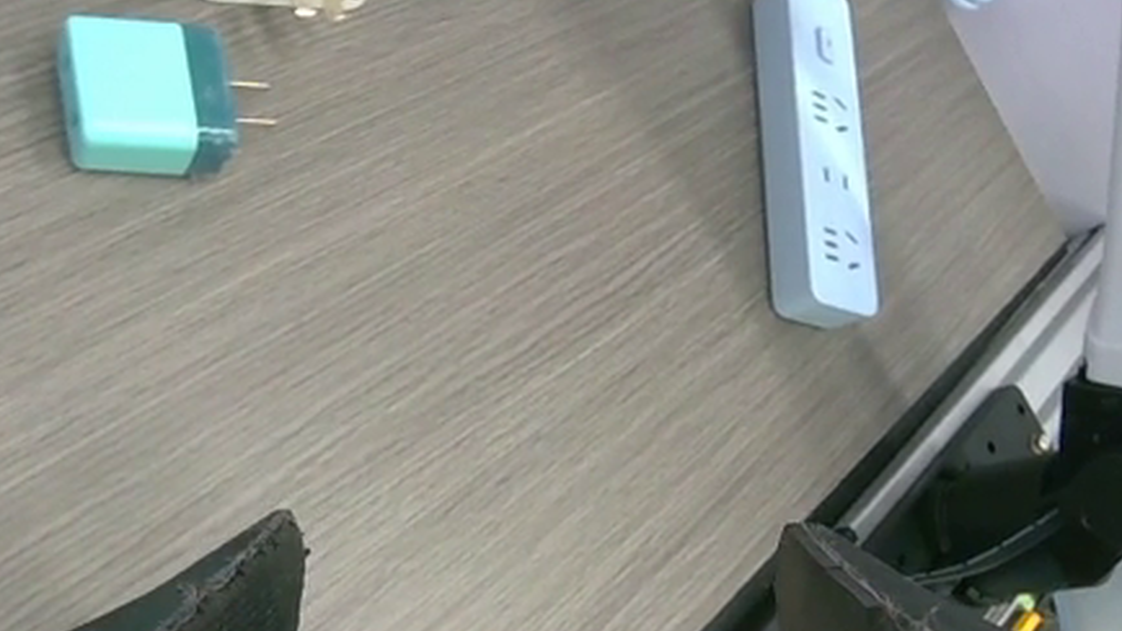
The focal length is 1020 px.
Q1. Is the blue charger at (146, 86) too wide relative to a 3 cm gripper opening? Write 1 for yes and 0 for no.
A1. 1

Q2. Which way, right or left, should the blue charger be shifted to be centred horizontally in the image?
A2. Right

